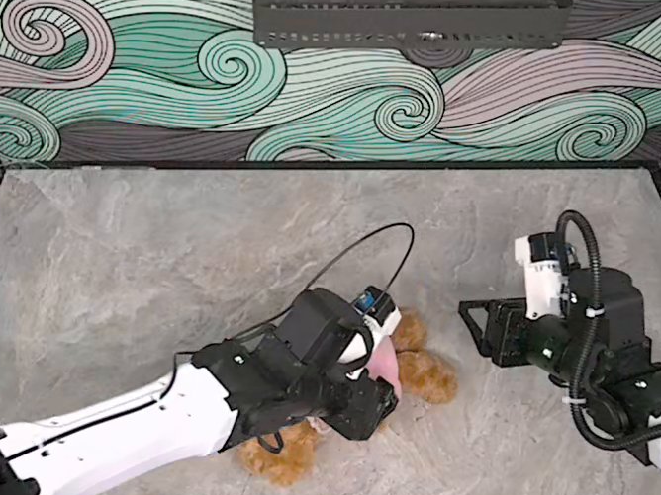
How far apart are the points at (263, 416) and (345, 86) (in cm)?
68.2
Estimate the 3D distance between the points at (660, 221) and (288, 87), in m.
0.64
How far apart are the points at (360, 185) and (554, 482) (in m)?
0.54
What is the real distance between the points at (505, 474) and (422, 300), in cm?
27.1
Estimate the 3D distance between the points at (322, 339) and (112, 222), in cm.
61.5
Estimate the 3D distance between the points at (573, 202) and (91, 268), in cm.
78.2
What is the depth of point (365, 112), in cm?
120.1
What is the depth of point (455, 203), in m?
1.19
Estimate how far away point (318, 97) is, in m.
1.17
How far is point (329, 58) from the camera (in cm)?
110.3
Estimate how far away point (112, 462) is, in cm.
50.1
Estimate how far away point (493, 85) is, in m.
1.16
